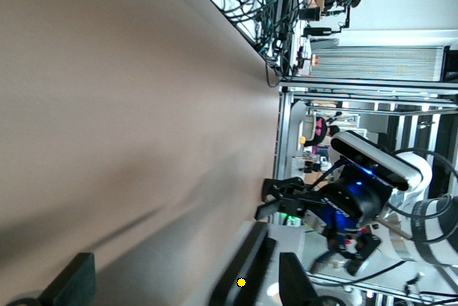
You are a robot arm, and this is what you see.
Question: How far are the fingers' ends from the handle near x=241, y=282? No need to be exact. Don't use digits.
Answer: fifteen centimetres

